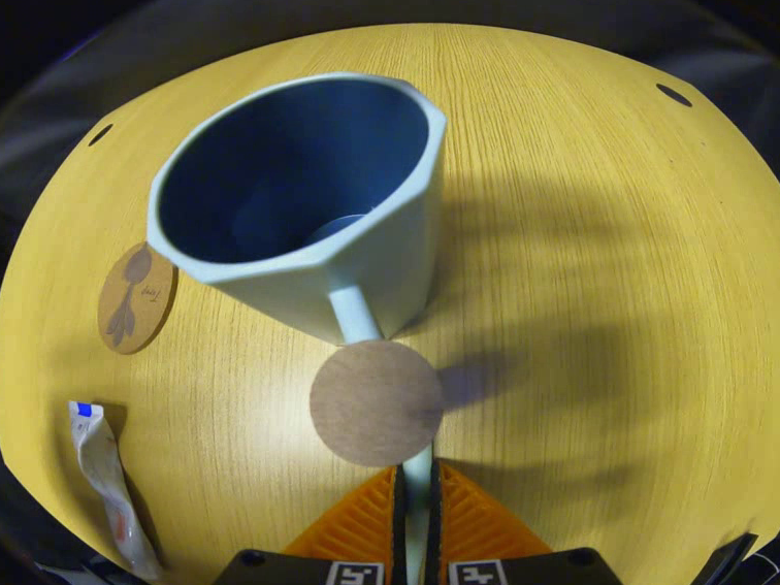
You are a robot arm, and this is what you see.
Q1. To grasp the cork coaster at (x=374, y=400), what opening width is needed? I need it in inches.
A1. roughly 0.8 in

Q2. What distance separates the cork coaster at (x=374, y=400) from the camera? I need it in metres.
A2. Approximately 0.050 m.

